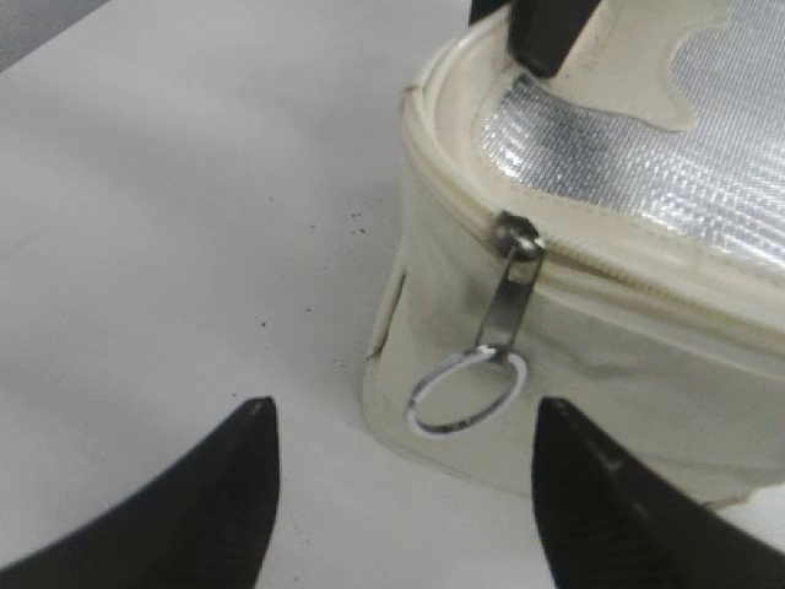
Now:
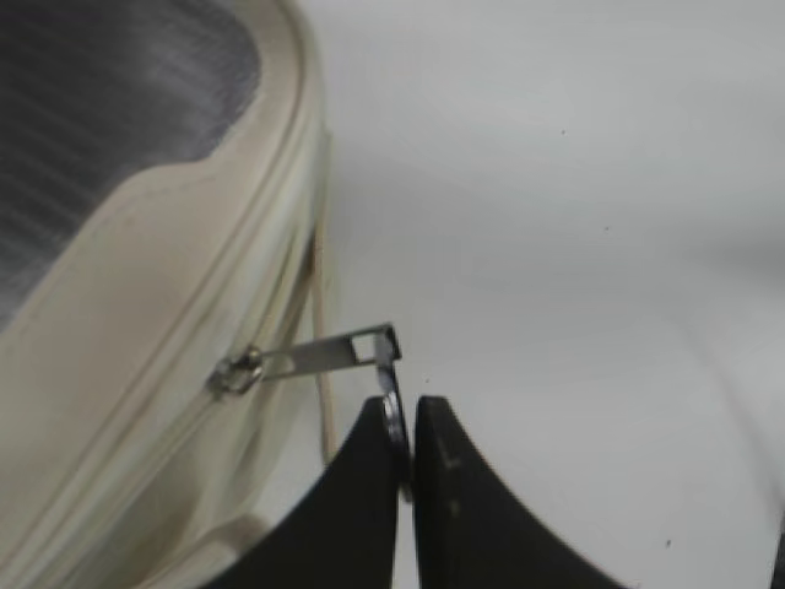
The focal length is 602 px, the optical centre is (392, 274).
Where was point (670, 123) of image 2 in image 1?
out of view
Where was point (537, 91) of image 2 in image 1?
out of view
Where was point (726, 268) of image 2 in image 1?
out of view
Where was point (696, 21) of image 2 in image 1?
out of view
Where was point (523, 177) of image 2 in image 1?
out of view
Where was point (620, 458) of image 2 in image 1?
out of view
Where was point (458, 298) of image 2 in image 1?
out of view
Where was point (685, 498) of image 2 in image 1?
out of view
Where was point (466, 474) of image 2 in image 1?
on the gripper
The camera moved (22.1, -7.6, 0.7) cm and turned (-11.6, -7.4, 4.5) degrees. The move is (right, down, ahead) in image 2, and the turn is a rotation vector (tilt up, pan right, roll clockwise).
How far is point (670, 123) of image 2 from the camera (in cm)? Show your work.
Match in image 1: out of view, so can't triangulate
Depth by eye: about 29.6 cm
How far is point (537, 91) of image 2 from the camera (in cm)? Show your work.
Match in image 1: out of view, so can't triangulate
Depth by eye: about 30.3 cm
